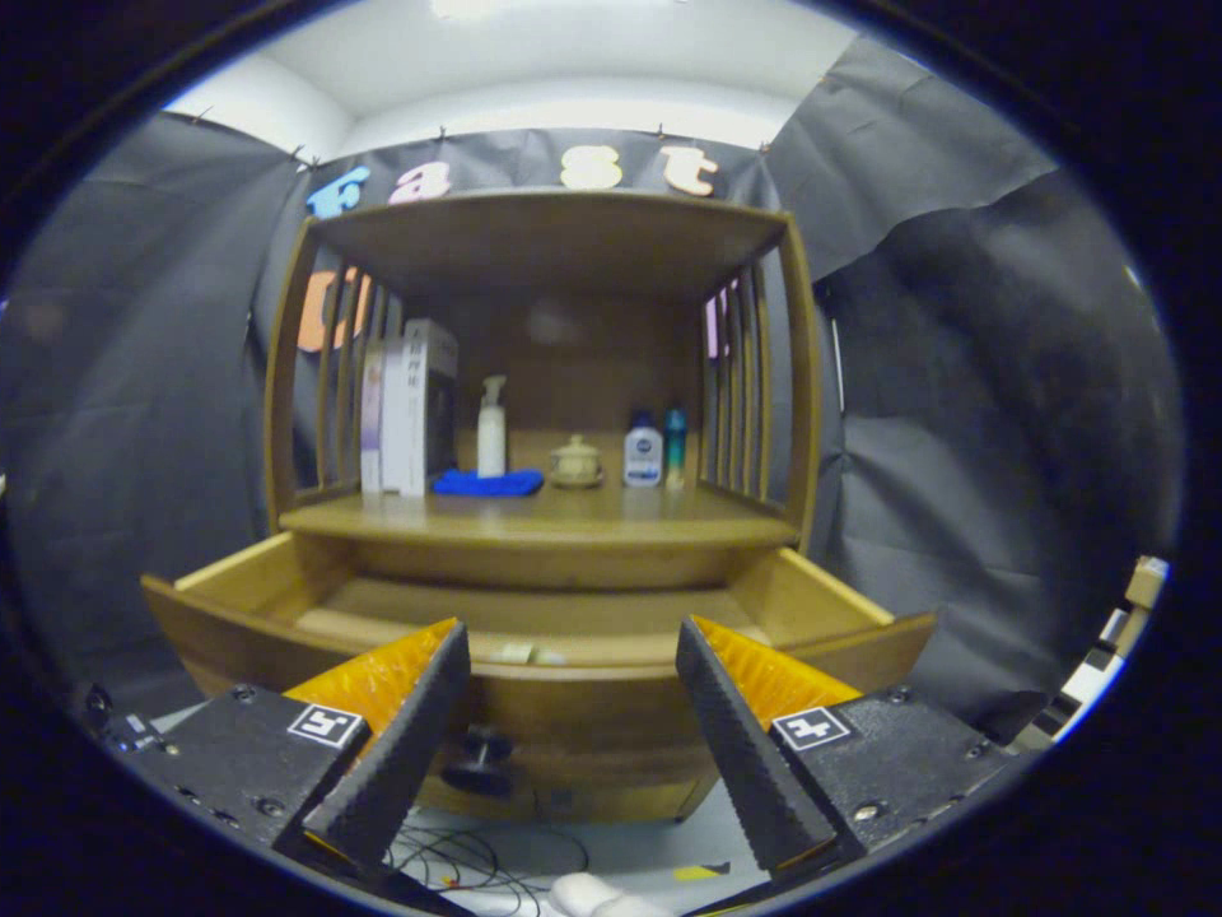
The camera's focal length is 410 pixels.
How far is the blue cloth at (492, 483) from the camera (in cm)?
57.9
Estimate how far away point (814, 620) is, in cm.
27.8
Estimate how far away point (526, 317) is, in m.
0.67
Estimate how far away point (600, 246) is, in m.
0.45
